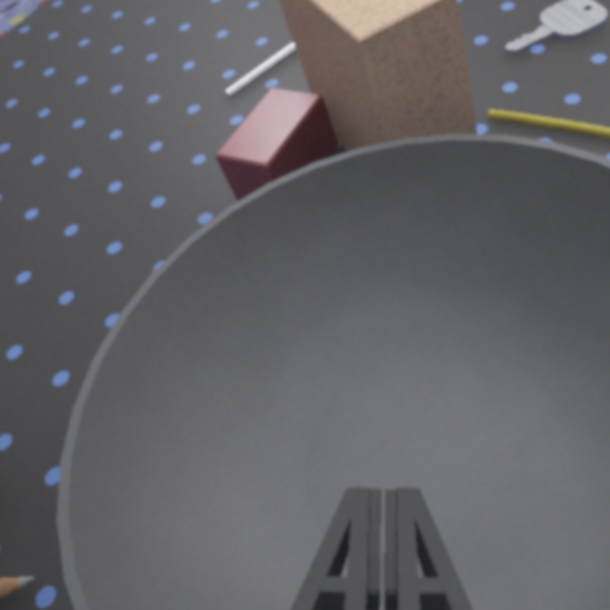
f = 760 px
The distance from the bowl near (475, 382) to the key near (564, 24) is 8 inches.
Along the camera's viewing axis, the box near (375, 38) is 9 inches out.
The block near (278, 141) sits 12 inches from the camera.
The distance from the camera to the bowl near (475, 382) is 9 inches.
